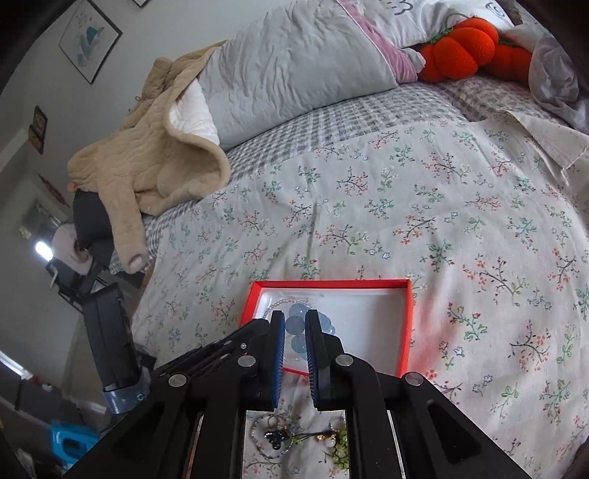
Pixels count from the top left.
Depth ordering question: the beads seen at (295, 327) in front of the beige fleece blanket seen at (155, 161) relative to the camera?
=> Yep.
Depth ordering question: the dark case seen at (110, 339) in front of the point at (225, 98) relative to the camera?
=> Yep.
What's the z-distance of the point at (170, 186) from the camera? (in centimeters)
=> 73.8
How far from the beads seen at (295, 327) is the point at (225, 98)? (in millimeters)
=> 746
